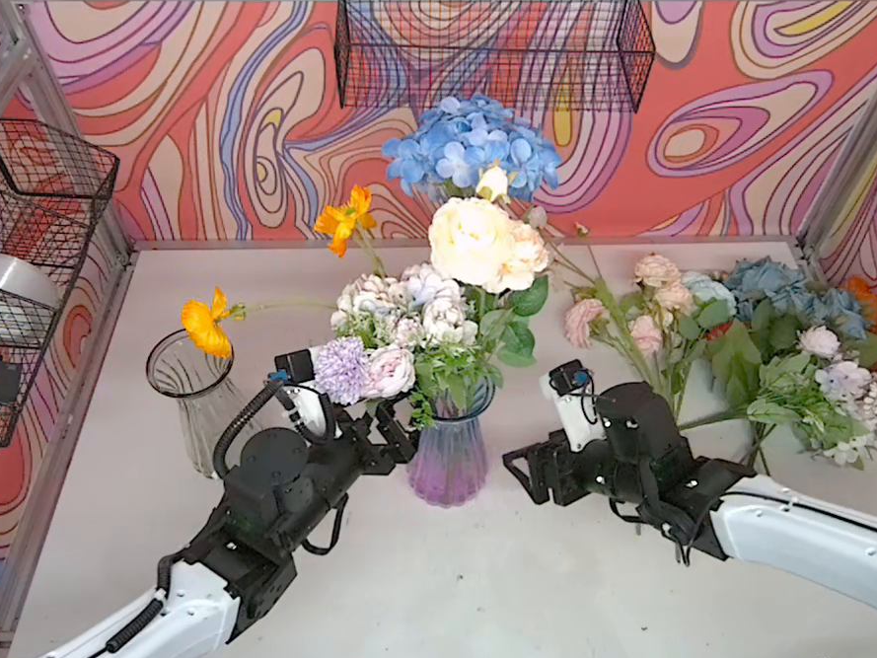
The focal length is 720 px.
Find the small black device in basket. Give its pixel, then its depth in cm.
(8, 374), 74.6 cm
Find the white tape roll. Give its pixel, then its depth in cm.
(6, 272), 75.6 cm
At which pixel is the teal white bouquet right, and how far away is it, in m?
(793, 353), 0.980 m
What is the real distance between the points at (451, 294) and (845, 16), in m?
0.719
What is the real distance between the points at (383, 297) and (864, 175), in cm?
86.9
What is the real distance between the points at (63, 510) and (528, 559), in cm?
60.1
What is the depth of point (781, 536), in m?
0.568
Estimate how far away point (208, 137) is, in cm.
112.2
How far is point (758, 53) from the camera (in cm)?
104.4
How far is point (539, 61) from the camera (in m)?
1.051
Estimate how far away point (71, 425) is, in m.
1.060
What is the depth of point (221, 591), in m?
0.574
